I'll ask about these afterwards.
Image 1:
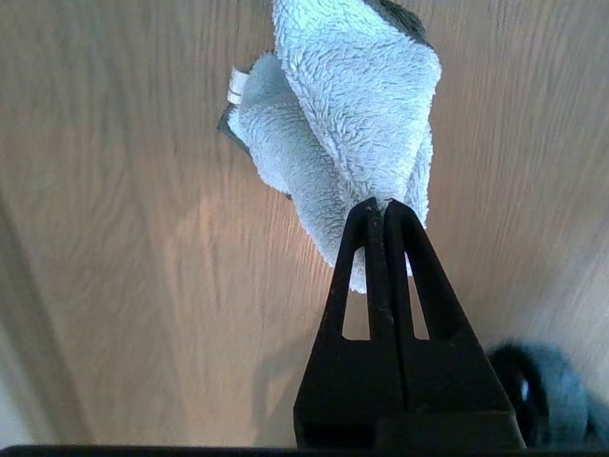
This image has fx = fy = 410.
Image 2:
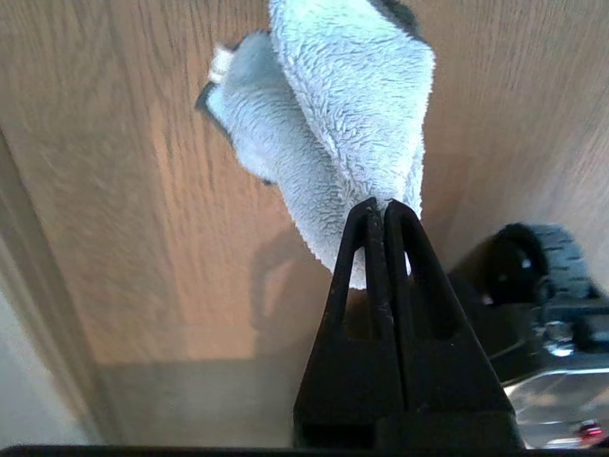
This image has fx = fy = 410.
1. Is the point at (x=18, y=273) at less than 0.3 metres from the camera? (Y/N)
N
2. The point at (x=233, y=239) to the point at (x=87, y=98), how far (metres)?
0.212
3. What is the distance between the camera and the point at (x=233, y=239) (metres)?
0.522
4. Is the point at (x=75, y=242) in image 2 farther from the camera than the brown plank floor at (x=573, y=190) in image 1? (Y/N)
Y
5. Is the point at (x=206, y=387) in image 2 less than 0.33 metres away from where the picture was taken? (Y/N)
N
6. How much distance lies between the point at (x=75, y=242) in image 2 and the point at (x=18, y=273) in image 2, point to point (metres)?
0.063
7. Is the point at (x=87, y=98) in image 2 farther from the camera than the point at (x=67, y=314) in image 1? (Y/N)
N
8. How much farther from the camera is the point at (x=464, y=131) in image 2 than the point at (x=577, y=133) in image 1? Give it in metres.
0.069
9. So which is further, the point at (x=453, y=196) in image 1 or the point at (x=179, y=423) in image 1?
point at (x=179, y=423) in image 1
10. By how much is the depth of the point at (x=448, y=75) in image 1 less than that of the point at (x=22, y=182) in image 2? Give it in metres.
0.107
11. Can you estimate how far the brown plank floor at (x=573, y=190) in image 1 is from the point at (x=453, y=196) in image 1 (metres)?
0.134
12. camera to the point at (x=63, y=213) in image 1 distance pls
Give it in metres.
0.408
